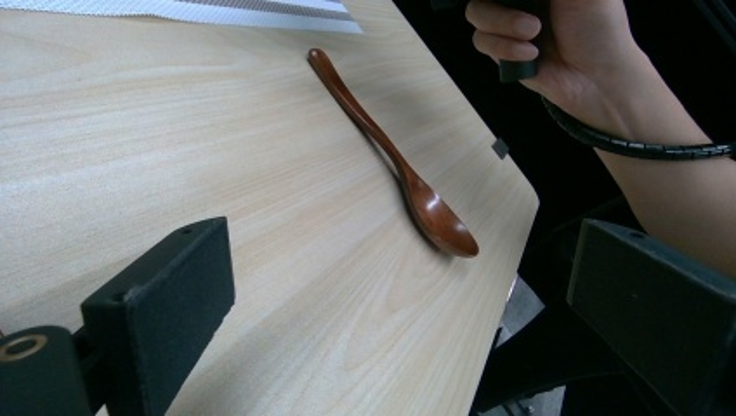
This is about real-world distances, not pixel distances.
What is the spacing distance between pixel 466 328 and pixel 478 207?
0.135m

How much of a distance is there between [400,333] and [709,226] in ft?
0.829

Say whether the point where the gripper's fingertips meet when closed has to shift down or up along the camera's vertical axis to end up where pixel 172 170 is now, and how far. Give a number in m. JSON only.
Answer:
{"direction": "up", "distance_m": 0.023}

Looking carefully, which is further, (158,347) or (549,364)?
(549,364)

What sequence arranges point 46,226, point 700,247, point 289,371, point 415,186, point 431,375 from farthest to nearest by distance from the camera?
point 700,247, point 415,186, point 431,375, point 289,371, point 46,226

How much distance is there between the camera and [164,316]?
6.6cm

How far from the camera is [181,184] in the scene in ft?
0.500

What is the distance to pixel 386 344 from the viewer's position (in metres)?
0.182

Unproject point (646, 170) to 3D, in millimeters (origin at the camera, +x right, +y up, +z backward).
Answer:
(204, 28, -274)

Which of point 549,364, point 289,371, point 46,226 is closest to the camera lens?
point 46,226

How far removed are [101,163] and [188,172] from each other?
31 mm

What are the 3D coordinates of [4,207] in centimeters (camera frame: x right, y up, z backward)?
(-10.7, 0.0, -11.1)

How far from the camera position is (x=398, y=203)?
0.252 metres

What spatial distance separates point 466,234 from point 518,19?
13.9cm

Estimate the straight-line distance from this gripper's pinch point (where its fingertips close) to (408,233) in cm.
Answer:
13.0

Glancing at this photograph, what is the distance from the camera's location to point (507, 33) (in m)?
0.240

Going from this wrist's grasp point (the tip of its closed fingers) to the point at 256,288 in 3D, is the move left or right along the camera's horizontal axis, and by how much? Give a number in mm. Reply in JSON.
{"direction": "left", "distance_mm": 55}

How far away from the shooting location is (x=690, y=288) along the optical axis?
2.52 inches

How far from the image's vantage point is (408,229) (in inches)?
9.61

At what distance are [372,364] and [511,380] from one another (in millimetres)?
369

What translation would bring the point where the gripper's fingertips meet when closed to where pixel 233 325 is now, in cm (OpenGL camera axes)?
(-5.9, -3.5, -2.4)

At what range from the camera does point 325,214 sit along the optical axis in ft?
0.656

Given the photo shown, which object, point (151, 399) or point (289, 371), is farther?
point (289, 371)

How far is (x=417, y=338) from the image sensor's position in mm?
198

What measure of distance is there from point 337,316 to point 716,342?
0.134 metres

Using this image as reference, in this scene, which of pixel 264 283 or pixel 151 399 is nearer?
pixel 151 399

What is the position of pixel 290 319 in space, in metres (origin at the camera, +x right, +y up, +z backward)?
(-0.032, -0.046, -0.155)
